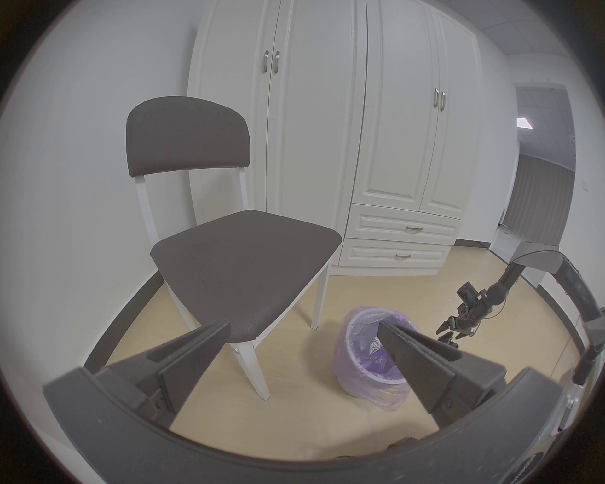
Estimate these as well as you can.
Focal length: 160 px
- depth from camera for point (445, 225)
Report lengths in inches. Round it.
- 31 in.
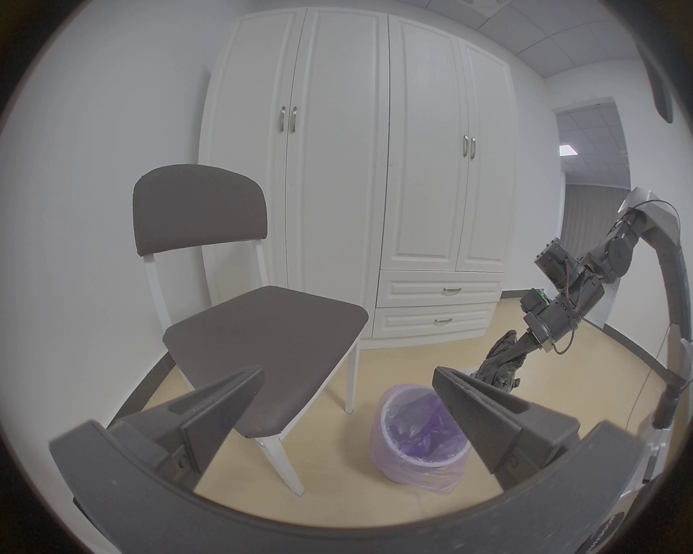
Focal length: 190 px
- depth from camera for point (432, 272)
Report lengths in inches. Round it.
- 33 in.
